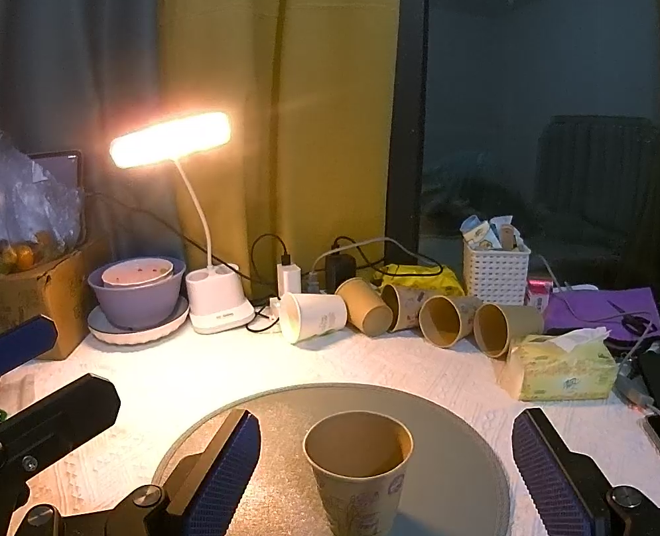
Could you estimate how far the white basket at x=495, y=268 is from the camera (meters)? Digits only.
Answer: 0.610
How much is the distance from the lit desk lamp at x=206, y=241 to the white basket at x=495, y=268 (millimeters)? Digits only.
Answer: 461
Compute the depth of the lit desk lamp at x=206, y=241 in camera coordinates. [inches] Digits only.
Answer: 24.9
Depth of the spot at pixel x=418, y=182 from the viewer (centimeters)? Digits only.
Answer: 71.9
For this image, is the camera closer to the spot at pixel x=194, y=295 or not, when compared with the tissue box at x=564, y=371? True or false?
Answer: False
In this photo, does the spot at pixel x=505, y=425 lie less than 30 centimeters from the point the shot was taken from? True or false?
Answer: False
